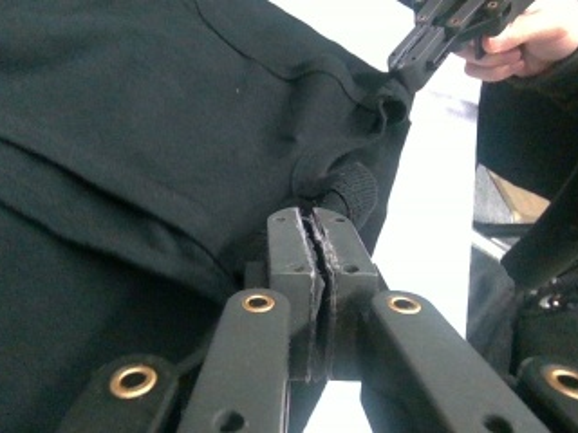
What's the camera-distance offset of pixel [436, 273] beyond pixel [93, 174]?
[a] 20.7 cm
[b] 6.2 cm
[c] 11.3 cm
Answer: b
In three-dimensional space, how far apart are pixel [73, 80] and the black cloth at pixel [112, 163]?
[a] 6.3 cm
[b] 3.2 cm
Answer: a
If you measured from the camera, would the black cloth at pixel [112, 163] or pixel [26, 269] be closer?
[a] pixel [26, 269]
[b] the black cloth at pixel [112, 163]
Answer: a
Is pixel [60, 228] nearer to the camera than pixel [82, 134], or the other way round?
[a] pixel [60, 228]
[b] pixel [82, 134]
Answer: a
Quick one: depth of pixel [73, 80]?
[a] 11.2 cm
[b] 19.9 cm
[c] 3.6 cm
[d] 6.3 cm
Answer: b
